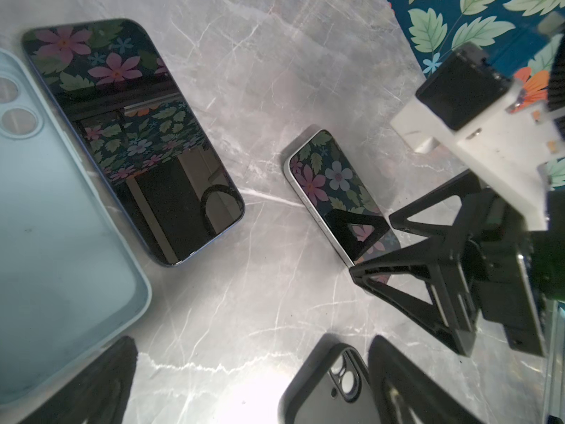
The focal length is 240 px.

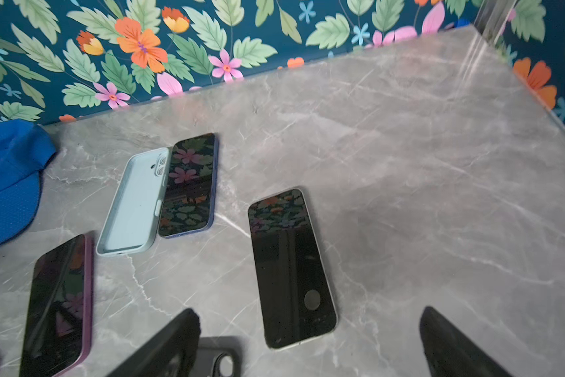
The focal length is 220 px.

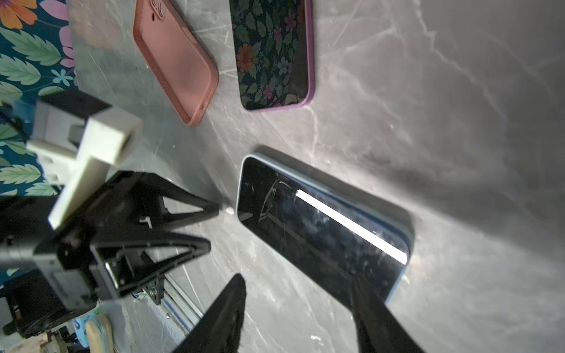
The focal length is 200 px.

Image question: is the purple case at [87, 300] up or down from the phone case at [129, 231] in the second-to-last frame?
Down
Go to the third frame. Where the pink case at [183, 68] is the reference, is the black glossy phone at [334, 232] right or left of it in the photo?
Right
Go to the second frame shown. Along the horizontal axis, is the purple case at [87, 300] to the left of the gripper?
Yep
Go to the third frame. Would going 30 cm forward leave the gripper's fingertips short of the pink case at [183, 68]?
Nope
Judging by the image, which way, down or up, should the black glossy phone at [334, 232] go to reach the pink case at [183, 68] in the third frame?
Up
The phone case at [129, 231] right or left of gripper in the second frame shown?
Left
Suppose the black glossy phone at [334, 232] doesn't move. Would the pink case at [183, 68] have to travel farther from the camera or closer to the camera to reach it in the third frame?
Closer
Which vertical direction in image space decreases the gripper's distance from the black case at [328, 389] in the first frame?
Down
